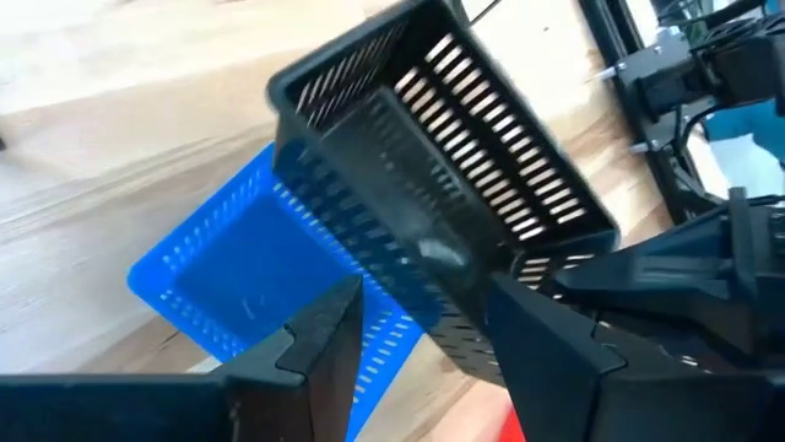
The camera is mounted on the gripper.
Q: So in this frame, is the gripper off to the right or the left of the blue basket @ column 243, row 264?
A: right
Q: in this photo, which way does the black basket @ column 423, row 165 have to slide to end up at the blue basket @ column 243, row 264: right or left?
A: left
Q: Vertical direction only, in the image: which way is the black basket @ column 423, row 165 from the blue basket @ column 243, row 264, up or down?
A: up
